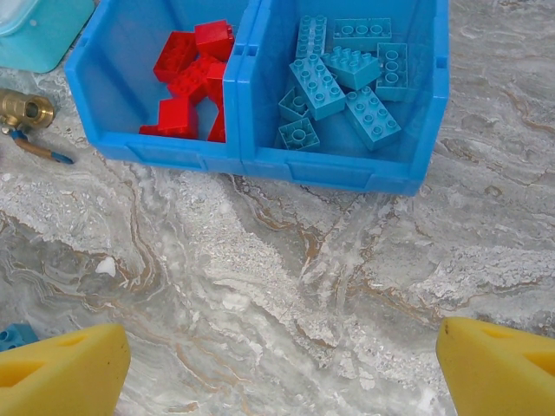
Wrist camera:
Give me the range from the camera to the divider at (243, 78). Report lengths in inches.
10 inches.
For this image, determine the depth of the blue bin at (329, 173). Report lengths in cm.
29 centimeters.
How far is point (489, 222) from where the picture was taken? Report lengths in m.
0.31 meters.
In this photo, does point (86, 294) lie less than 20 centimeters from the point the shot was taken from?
No.
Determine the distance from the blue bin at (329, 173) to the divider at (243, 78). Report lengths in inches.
4 inches.
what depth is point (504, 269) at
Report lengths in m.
0.29 meters.
